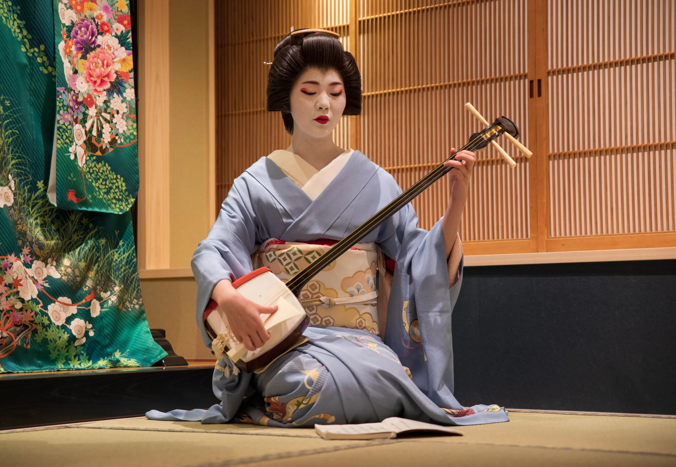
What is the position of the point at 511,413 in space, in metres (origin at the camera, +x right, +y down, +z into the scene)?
(0.65, 0.67, 2.51)

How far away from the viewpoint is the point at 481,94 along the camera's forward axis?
4.32 metres

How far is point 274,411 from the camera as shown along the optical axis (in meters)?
2.04

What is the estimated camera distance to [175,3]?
460 centimetres

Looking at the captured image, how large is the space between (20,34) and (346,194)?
5.55ft

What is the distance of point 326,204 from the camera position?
2.28 metres

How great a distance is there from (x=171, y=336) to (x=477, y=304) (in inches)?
74.4

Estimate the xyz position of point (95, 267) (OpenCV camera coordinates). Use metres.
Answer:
(-1.12, 0.16, 3.11)

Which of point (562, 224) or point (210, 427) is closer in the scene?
point (210, 427)

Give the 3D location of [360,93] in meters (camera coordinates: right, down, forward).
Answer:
(0.09, -0.54, 2.62)

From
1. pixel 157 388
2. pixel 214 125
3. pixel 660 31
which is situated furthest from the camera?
pixel 214 125

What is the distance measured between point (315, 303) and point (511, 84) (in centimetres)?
258

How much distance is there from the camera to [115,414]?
102 inches

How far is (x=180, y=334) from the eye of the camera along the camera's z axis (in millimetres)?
4020

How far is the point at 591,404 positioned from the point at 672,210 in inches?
59.7

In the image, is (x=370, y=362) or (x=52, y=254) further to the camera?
(x=52, y=254)

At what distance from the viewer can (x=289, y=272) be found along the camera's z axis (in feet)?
7.36

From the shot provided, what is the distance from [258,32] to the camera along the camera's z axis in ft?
16.3

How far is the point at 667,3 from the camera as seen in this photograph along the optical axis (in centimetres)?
384

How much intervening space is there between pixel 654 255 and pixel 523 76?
5.80 ft

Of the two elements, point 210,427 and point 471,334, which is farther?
point 471,334

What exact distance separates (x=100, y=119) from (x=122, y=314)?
0.94 metres

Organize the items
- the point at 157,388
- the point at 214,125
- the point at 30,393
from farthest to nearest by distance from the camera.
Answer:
the point at 214,125, the point at 157,388, the point at 30,393
